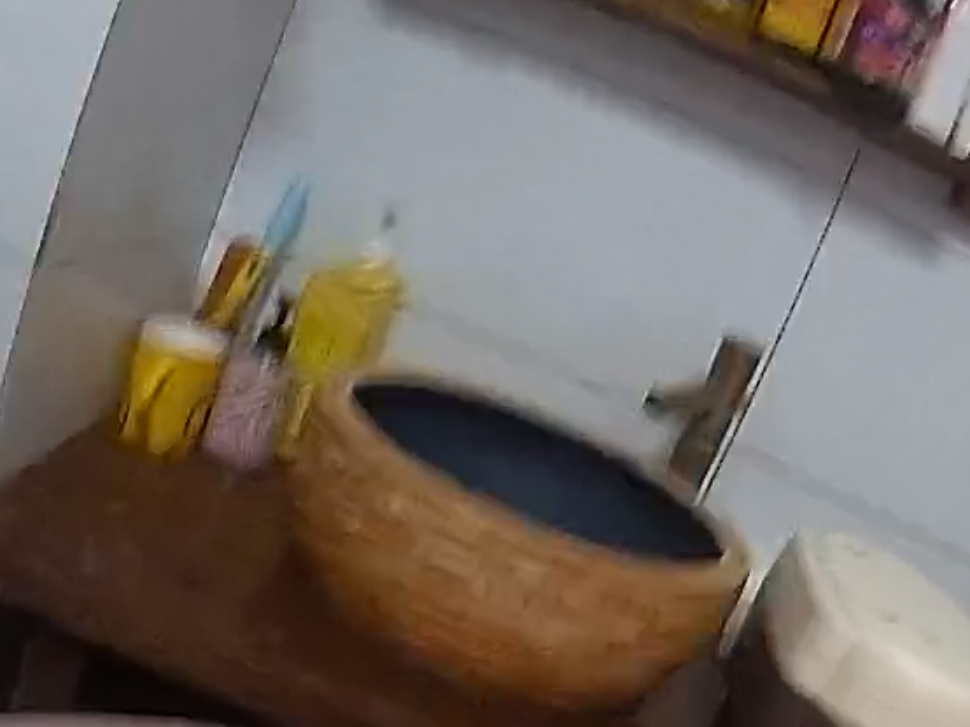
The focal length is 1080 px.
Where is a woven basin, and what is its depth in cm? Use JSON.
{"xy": [506, 549], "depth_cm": 70.4}
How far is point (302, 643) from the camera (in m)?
0.77
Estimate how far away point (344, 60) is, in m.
1.03
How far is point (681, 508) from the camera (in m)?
0.94
